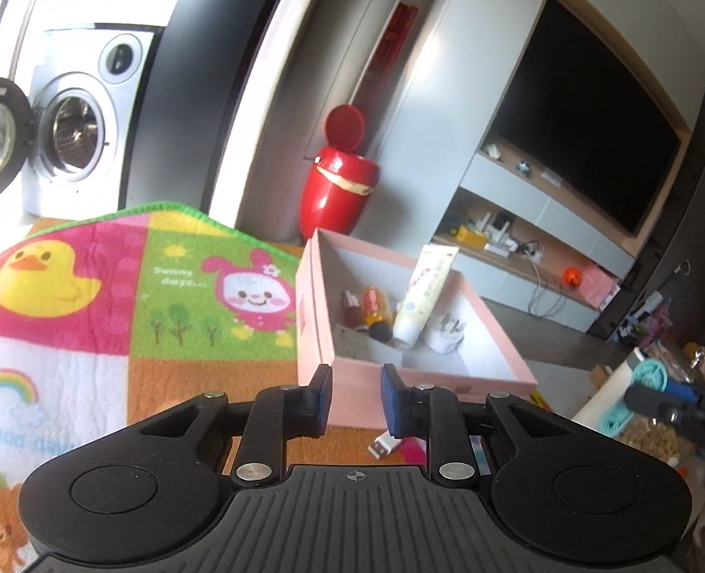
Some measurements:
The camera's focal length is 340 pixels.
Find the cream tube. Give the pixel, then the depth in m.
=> (423,294), 0.34 meters
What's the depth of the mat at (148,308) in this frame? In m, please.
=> 0.26
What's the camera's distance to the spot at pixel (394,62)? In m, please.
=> 1.49
